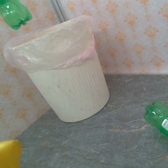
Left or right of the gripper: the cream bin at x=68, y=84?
left

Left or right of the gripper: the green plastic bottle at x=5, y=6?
left

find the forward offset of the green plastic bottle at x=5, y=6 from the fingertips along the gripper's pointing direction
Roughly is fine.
around 36 cm

